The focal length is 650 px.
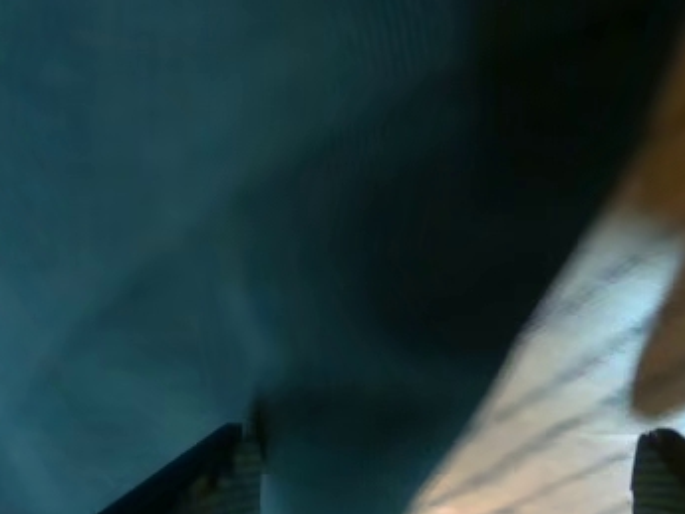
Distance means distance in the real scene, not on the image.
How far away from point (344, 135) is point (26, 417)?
11.4cm

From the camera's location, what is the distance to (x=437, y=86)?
8.7cm

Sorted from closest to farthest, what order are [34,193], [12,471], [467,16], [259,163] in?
[467,16]
[259,163]
[34,193]
[12,471]

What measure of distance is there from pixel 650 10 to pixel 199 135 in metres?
0.070

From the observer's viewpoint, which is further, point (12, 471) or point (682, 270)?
point (12, 471)

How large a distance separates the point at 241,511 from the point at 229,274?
0.136 feet

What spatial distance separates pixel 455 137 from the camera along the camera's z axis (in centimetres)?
9.0

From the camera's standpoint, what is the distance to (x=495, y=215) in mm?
94

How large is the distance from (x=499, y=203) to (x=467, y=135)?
11mm

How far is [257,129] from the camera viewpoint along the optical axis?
102 mm

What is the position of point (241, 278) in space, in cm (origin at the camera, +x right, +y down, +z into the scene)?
(-1.7, 0.4, 12.0)

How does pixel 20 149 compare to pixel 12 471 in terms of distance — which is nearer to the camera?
pixel 20 149

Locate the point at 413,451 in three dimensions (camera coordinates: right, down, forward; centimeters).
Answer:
(1.4, 3.8, 12.7)

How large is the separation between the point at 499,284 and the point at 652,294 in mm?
23

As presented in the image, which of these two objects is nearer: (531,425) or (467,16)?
(467,16)

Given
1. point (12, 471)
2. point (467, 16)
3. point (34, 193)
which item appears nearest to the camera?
point (467, 16)

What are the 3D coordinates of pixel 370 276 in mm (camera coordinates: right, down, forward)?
(5, 3, 109)

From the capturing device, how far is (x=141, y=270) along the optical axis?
128 mm

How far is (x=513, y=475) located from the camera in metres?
0.121

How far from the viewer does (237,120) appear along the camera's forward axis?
0.103 metres

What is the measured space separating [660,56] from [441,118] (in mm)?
30

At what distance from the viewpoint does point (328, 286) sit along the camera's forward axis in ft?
0.370

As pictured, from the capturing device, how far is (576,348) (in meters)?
0.101
